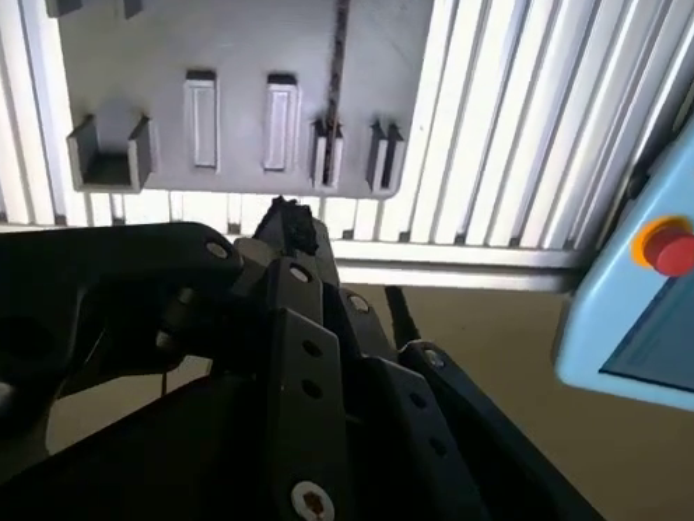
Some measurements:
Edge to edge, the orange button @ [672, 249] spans 31 mm.
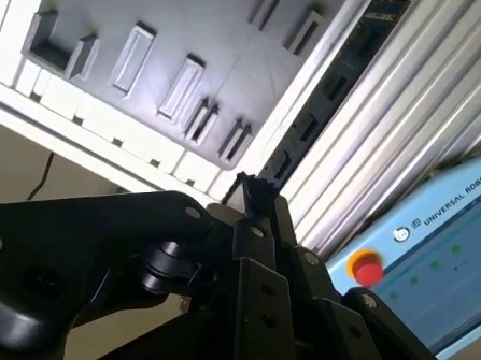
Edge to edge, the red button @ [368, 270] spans 27 mm.
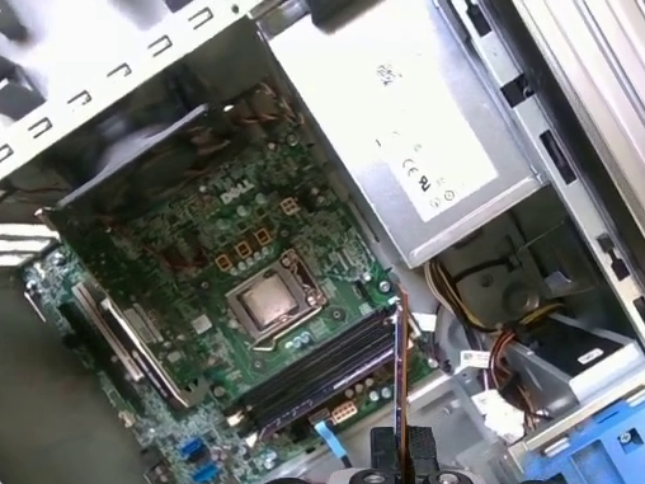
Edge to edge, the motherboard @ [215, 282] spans 242 mm.
